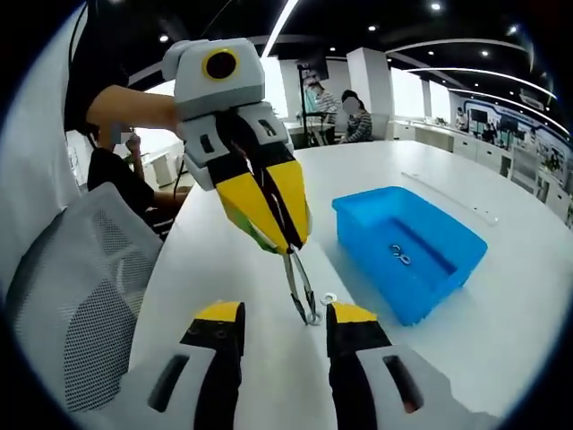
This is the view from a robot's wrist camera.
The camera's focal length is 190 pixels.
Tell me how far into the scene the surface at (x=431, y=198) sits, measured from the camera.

302 millimetres

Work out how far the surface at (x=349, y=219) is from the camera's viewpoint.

194 millimetres

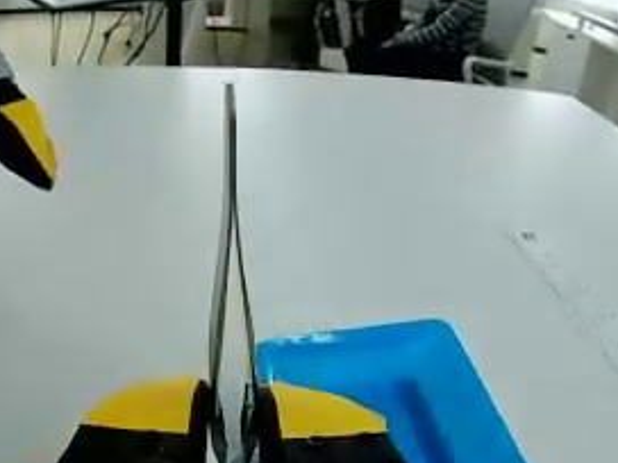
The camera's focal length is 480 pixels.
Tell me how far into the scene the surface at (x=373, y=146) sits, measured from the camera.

601 millimetres

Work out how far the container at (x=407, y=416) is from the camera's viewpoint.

286 millimetres

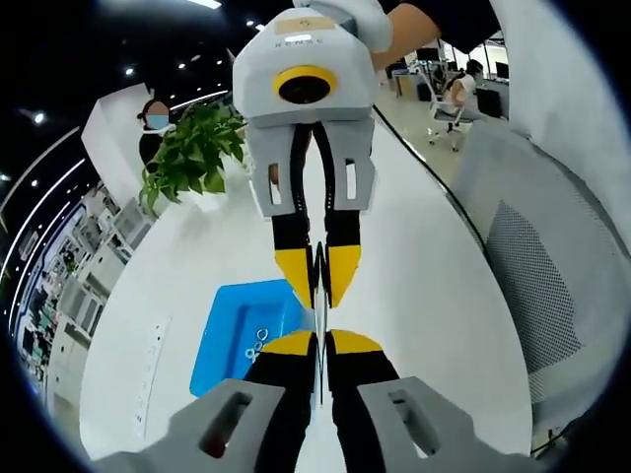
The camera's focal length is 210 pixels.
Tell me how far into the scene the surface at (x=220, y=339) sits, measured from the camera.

241 millimetres

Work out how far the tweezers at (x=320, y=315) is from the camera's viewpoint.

133 millimetres

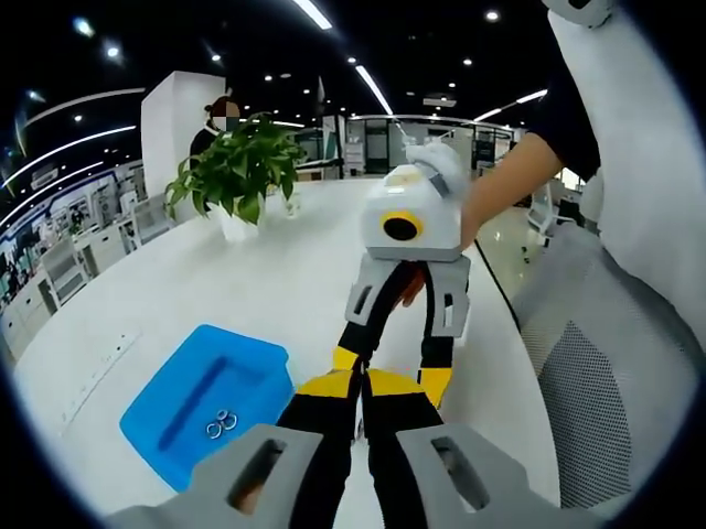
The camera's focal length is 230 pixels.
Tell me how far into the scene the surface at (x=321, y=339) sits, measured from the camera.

274 millimetres

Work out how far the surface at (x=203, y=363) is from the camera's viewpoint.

207 millimetres

